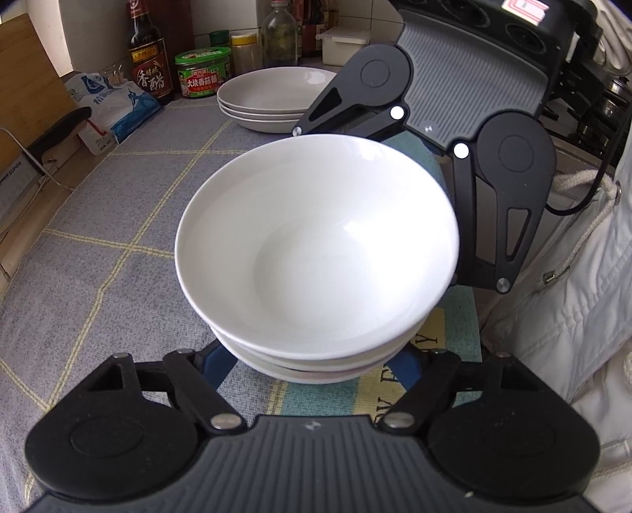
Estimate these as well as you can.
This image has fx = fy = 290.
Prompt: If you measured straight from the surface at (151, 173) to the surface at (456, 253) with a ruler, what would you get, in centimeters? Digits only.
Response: 31.9

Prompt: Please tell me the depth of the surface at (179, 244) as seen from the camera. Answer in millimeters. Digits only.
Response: 104

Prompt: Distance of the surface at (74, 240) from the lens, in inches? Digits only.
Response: 8.9

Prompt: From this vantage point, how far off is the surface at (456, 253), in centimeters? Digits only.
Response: 8.9

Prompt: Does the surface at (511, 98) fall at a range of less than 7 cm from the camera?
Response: No.

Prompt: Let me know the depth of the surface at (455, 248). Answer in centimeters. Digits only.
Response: 9.0

